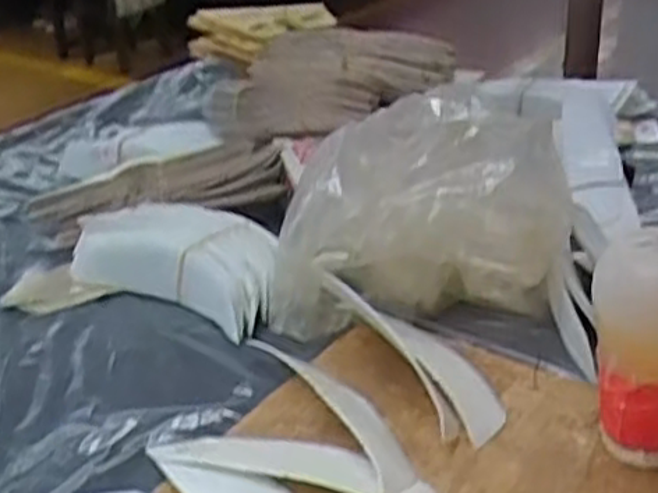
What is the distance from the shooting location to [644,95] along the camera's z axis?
943 millimetres

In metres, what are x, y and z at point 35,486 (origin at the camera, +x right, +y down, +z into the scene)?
(-0.164, 0.135, 0.498)

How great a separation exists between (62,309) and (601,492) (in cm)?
40.6

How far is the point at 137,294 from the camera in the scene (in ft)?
2.227

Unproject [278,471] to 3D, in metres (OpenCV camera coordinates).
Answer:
(-0.028, 0.122, 0.481)

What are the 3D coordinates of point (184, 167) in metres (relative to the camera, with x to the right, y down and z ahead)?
(-0.125, -0.068, 0.770)

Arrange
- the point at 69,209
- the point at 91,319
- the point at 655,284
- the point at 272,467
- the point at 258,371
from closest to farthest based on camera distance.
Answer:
the point at 655,284 < the point at 272,467 < the point at 258,371 < the point at 91,319 < the point at 69,209

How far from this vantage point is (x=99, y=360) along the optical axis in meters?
0.609

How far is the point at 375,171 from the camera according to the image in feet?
1.943

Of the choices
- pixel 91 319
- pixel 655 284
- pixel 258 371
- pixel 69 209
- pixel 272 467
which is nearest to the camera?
pixel 655 284

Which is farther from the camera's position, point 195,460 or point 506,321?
point 506,321

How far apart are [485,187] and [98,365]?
285 millimetres

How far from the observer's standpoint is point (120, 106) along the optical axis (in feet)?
3.490

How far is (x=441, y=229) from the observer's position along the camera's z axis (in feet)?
1.867

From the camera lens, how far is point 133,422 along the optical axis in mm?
540

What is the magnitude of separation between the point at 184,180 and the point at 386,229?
0.259m

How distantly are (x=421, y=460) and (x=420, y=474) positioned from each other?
0.015 metres

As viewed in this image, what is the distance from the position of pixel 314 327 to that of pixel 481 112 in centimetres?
19.2

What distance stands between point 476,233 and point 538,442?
13.7 centimetres

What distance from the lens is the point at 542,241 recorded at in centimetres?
58.2

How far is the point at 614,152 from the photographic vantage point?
82.1 centimetres

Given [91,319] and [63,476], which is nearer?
[63,476]

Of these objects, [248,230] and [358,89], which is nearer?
[248,230]
